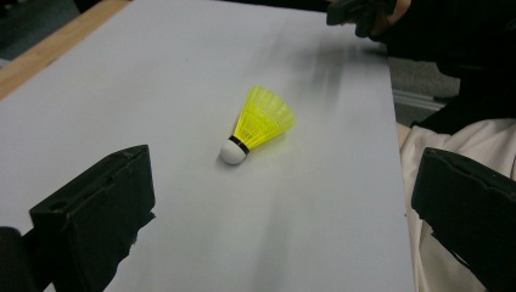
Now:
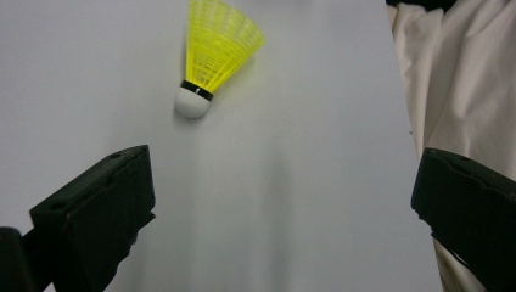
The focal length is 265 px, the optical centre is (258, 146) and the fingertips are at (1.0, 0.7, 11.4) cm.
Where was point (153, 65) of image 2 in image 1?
[213, 125]
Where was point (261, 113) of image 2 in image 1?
[282, 173]
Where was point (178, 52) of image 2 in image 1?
[233, 121]
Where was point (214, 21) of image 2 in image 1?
[262, 101]
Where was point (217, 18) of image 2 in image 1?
[264, 100]
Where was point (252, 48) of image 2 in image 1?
[284, 123]
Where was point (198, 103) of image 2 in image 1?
[237, 153]
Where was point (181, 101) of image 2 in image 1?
[225, 148]
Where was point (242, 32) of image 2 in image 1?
[279, 111]
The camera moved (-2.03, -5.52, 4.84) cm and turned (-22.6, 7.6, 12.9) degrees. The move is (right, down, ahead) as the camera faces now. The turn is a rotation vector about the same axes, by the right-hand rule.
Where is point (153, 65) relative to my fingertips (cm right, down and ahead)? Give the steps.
Same point in image 1: (213, 125)
Lens distortion: small
Corrected for the turn = (213, 125) rotated by (22.6, -7.6, -12.9) degrees = (151, 26)
Shift in y = 26 - 65 = -39 px
Pixels from centre = 26 - 146 = -120 px
Depth = (focal length * move down - pixels from centre * move ahead) / shift = (265 * (-5.52) - (-120) * 4.84) / (-39) = (-1462.8 - (-580.8)) / (-39) = -882 / (-39) = 22.6 cm
Right of the camera = (x - centre x) * depth / focal length = (153 - 258) * 22.6 / 265 = -9.0 cm
Down from the camera = (y - centre y) * depth / focal length = (65 - 146) * 22.6 / 265 = -6.9 cm
From the fingertips = (right, down, depth) - fingertips = (-9.0, -6.9, 22.6) - (1.0, 0.7, 11.4) = (-10.0, -7.6, 11.2) cm
Between the fingers? no
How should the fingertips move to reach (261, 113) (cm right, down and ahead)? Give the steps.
Same point in image 1: (282, 173)
Lens distortion: small
Corrected for the turn = (282, 173) rotated by (22.6, -7.6, -12.9) degrees = (240, 65)
Shift in y = 65 - 113 = -48 px
Pixels from centre = 65 - 146 = -81 px
Depth = (focal length * move down - pixels from centre * move ahead) / shift = (265 * (-5.52) - (-81) * 4.84) / (-48) = (-1462.8 - (-392.04)) / (-48) = -1070.76 / (-48) = 22.3 cm
Right of the camera = (x - centre x) * depth / focal length = (261 - 258) * 22.3 / 265 = 0.3 cm
Down from the camera = (y - centre y) * depth / focal length = (113 - 146) * 22.3 / 265 = -2.8 cm
From the fingertips = (right, down, depth) - fingertips = (0.3, -2.8, 22.3) - (1.0, 0.7, 11.4) = (-0.7, -3.5, 10.9) cm
Between the fingers? no
